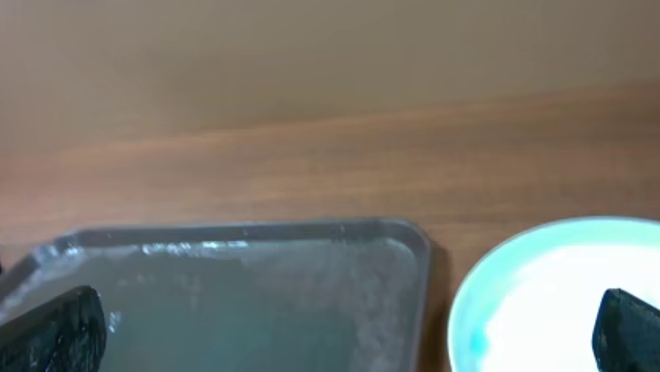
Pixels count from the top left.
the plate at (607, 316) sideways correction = right: 4.6 cm
